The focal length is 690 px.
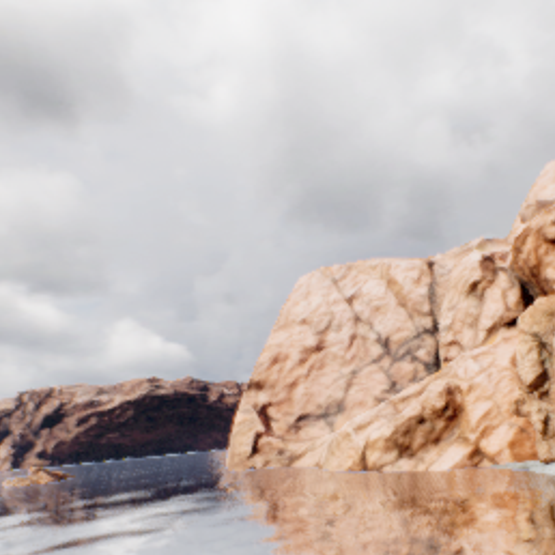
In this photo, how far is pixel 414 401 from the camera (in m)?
69.2

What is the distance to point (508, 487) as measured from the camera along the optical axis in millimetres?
43184

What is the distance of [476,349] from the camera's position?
2714 inches

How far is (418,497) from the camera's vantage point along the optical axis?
42780mm

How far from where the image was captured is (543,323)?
55169 millimetres

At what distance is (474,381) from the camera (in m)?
64.3

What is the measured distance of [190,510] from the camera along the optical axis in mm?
48573

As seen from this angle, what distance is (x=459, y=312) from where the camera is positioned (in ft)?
253

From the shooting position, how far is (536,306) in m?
59.3
